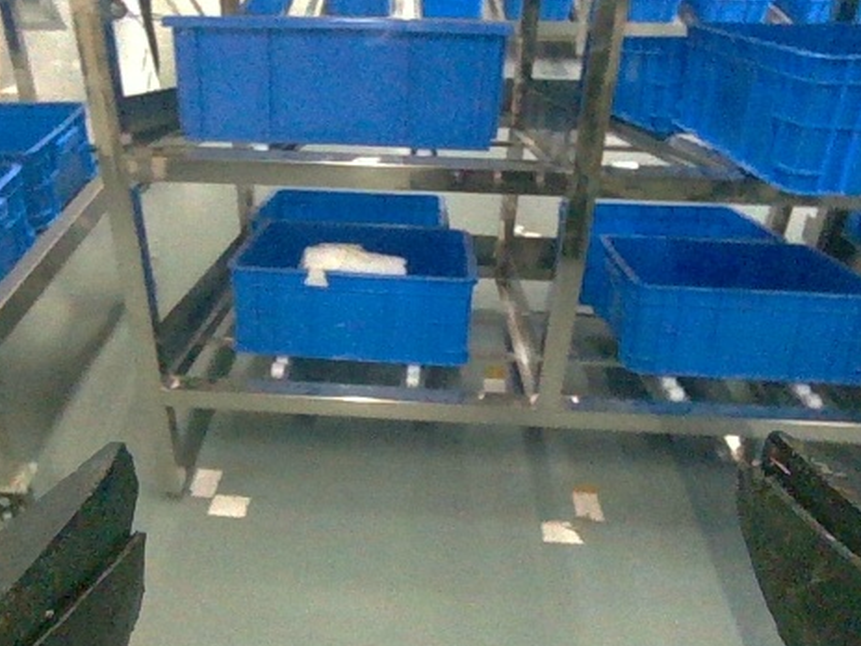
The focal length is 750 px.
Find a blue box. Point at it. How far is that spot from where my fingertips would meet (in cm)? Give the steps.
Where the fingertips would meet: at (449, 454), depth ≈ 10.0 cm
Blue box: at (355, 80), depth ≈ 102.9 cm
Forward = object depth − fingertip depth = 102.9 − 10.0 = 92.9 cm
Right of the fingertips ≈ -4.8 cm
Down from the fingertips ≈ -30.3 cm
Distance = √(forward² + right² + down²) = √(92.9² + (-4.8)² + (-30.3)²) = 97.8 cm
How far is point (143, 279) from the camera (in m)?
1.135
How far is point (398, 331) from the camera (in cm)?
129.0
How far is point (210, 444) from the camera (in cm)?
151.1
